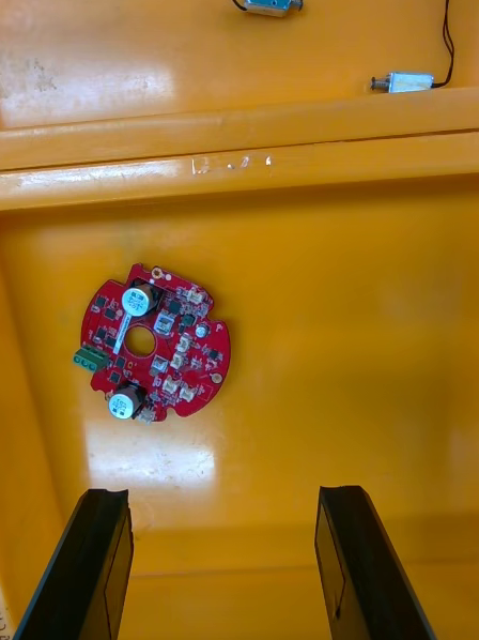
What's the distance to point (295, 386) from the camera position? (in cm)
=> It's about 26.4 centimeters away.
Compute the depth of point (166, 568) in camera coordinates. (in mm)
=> Looks like 313 millimeters.
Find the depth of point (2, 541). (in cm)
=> Looks like 23.2 centimeters.
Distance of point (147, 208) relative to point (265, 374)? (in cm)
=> roughly 12.1 centimeters
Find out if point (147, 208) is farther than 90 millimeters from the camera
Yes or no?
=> Yes
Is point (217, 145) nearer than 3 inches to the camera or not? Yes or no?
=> No
